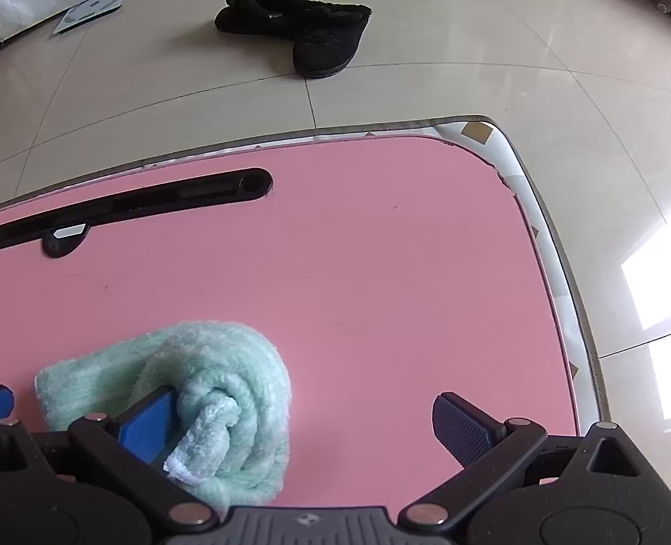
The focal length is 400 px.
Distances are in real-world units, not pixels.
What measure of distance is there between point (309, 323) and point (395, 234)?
2.69 inches

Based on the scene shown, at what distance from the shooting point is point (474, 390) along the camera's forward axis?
0.595 ft

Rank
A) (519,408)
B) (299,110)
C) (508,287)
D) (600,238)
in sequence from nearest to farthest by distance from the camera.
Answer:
(519,408)
(508,287)
(600,238)
(299,110)

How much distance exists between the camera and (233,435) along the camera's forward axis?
11.5 centimetres

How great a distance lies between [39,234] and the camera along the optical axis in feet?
0.76

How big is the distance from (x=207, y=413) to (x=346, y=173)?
17.1cm

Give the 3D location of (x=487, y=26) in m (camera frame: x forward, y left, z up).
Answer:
(0.794, -0.372, 0.596)

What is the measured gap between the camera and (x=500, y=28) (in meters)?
0.79

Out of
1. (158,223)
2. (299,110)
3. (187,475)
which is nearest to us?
(187,475)

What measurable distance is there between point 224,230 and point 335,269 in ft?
0.22

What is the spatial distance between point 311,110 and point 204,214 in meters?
0.48

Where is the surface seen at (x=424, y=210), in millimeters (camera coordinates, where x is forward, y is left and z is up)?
(228, -51, 36)

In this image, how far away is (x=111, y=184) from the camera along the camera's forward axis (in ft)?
0.81

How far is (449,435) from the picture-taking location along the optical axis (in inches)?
4.44

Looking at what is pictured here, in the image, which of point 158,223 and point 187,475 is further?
point 158,223

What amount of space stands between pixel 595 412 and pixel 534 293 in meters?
0.32

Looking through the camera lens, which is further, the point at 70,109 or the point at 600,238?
the point at 70,109

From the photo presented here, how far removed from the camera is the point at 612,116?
662mm

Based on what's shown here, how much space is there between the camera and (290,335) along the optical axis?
19.7 centimetres

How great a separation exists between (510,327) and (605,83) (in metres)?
0.90

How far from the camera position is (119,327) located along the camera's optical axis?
0.20 m

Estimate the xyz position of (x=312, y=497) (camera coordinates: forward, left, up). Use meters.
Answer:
(0.162, 0.009, -0.101)

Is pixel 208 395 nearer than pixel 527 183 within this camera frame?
Yes
